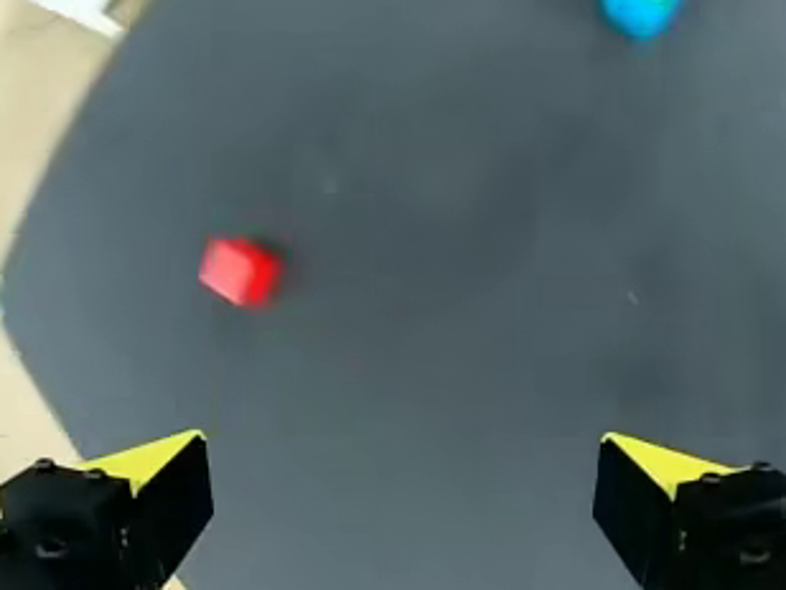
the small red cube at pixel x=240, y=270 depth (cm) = 31.0
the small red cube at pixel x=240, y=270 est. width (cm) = 4.6
